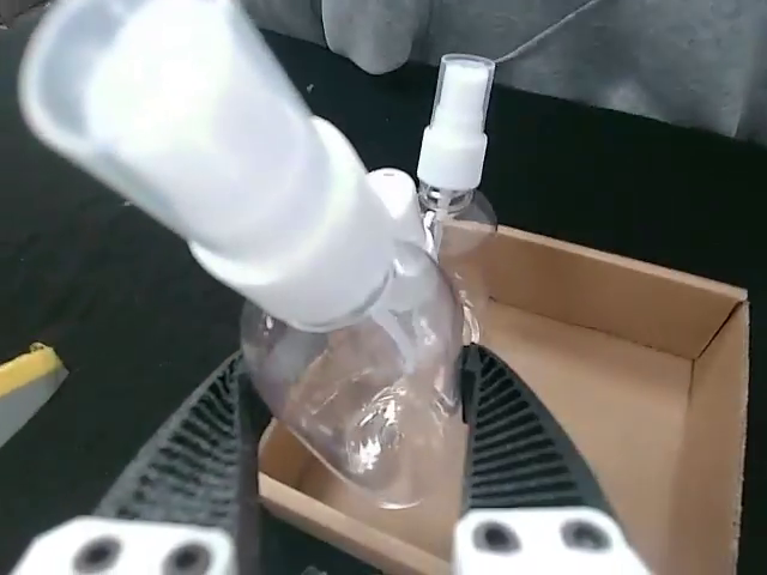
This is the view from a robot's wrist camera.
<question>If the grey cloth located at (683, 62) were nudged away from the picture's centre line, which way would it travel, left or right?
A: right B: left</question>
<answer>A</answer>
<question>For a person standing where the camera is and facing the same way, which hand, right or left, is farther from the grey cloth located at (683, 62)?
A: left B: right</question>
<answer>A</answer>
